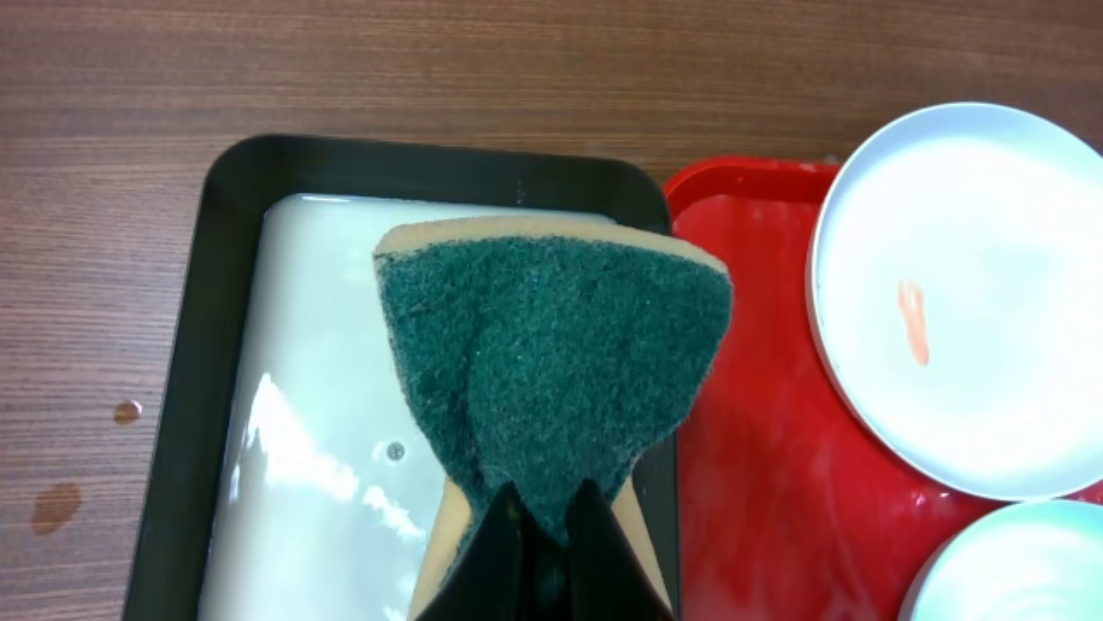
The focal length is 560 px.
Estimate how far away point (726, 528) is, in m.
0.245
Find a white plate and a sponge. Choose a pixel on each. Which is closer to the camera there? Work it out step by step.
White plate: pixel (959, 225), depth ≈ 28.9 cm
Sponge: pixel (557, 316), depth ≈ 8.6 cm
Comparison: 8.6 < 28.9
Closer to the camera: sponge
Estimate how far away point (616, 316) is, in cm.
8.8
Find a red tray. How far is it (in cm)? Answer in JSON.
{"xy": [817, 523], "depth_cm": 25.0}
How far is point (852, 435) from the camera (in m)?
0.261
